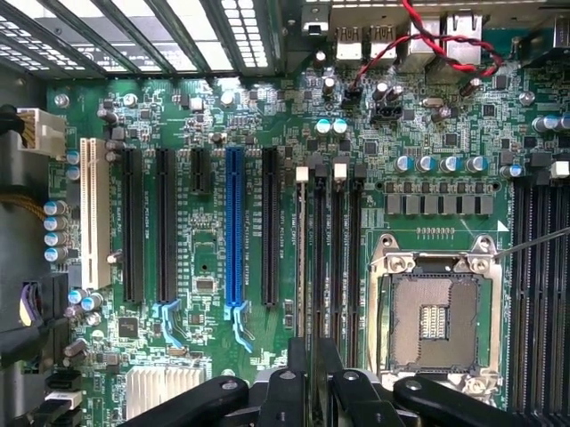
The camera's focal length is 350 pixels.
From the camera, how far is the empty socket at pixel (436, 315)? The depth is 203 mm.
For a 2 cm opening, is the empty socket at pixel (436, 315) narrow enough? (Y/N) N
